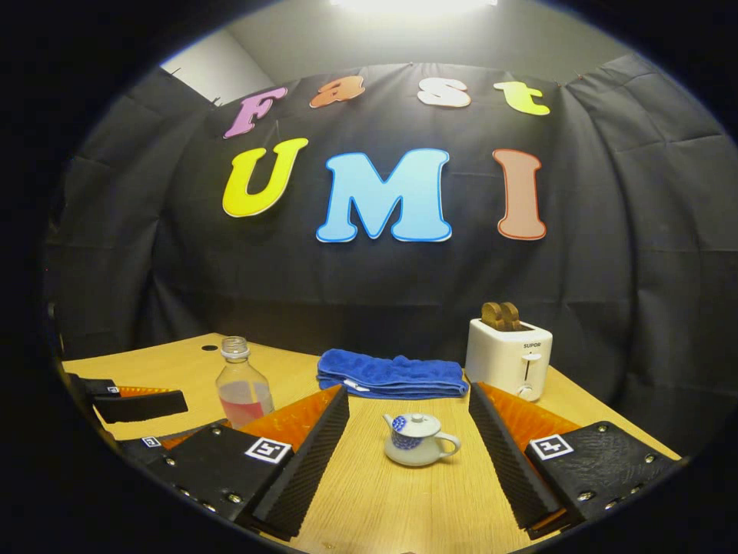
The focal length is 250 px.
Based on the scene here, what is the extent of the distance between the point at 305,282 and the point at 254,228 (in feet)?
0.712

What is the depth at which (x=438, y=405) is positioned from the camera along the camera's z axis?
0.331 metres

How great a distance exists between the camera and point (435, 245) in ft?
1.510

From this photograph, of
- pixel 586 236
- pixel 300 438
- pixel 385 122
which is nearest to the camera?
pixel 300 438

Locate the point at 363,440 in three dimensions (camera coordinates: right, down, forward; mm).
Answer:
(-17, 231, 248)

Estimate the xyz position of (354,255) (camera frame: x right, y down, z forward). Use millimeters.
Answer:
(-32, -50, 511)

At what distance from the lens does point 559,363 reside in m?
0.393

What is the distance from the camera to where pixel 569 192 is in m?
0.362

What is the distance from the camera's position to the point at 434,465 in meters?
0.189

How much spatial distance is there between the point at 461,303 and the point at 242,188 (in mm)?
642

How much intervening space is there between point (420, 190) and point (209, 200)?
0.624m

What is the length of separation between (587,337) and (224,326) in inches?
37.52

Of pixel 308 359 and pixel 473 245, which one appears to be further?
pixel 308 359

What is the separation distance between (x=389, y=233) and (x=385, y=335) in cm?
23.7

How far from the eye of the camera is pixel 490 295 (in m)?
0.435

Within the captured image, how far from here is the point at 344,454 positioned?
218 millimetres

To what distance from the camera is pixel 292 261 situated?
554mm

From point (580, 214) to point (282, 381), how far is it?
0.726 metres

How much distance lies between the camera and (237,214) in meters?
0.584

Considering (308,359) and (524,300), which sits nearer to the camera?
(524,300)

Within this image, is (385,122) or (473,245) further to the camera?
(385,122)

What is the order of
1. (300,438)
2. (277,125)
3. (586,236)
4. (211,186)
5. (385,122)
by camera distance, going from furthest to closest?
(211,186)
(277,125)
(385,122)
(586,236)
(300,438)

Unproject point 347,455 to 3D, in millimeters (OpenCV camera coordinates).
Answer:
(-35, 232, 217)
